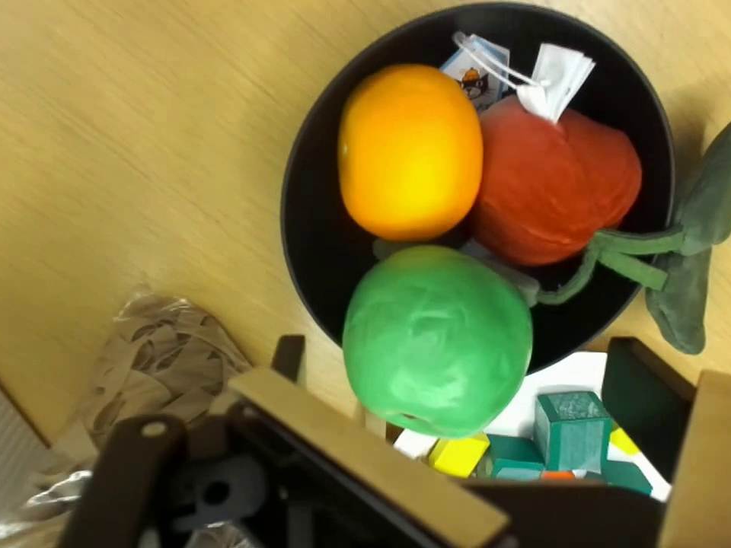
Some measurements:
[request] distance from camera to the orange at [410, 153]? A rough figure will do. Spell it out.
[reply] Twenty-two centimetres.
[request] What's the depth of the green fruit at [438, 343] in this frame? A rough figure will do. Spell it out.
[reply] Twenty centimetres.
[request] Distance of the orange at [410, 153] relative to the green fruit at [438, 343]? A rough figure will do. Spell it out.
[reply] Seven centimetres.
